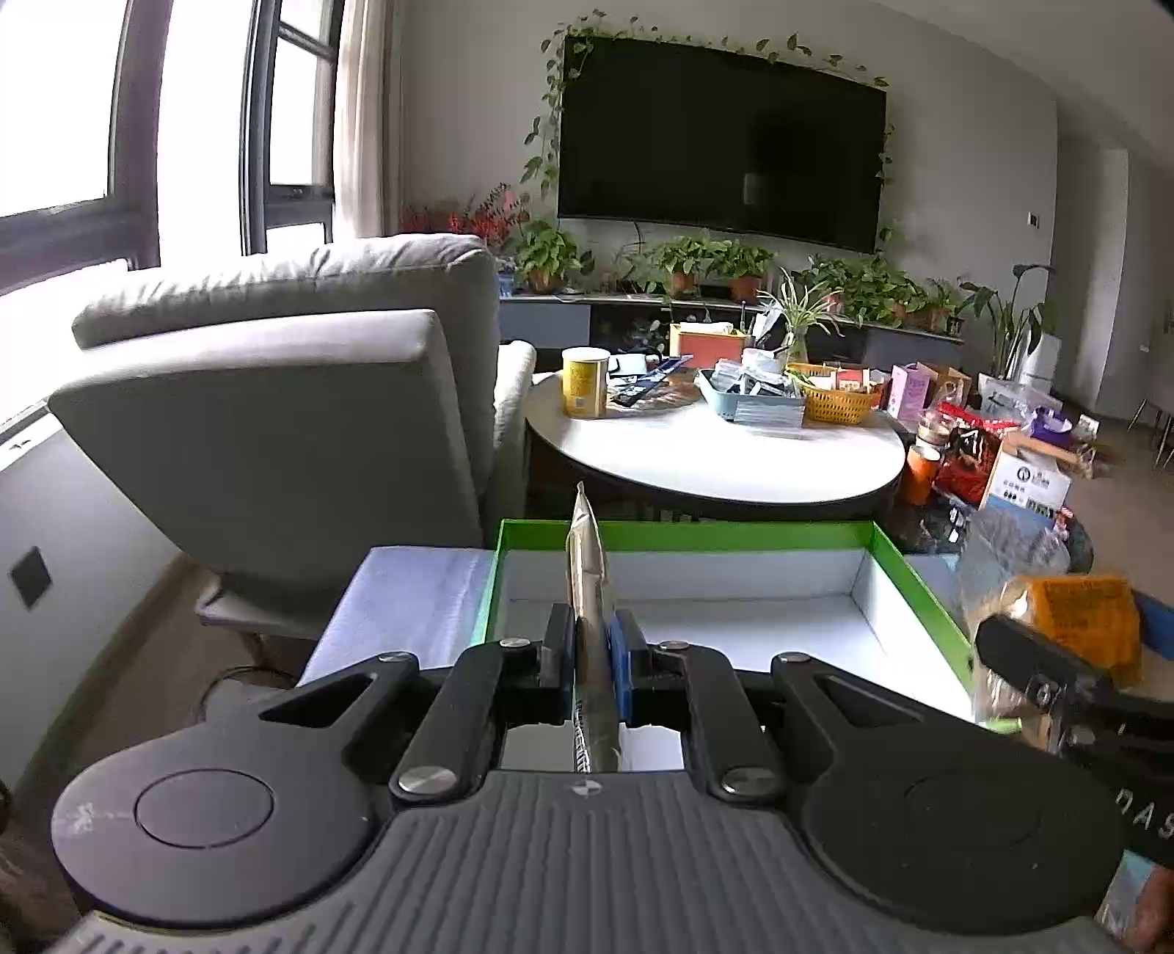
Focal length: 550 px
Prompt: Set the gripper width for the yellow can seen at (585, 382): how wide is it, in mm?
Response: ~81 mm.

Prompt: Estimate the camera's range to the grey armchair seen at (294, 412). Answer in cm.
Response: ~49.5 cm.

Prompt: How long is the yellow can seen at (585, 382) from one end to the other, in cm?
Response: ~13.0 cm.

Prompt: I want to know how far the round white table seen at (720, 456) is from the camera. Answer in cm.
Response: ~87.0 cm.

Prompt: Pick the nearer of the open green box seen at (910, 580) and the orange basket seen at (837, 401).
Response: The open green box.

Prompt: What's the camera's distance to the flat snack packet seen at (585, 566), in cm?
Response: ~15.8 cm.

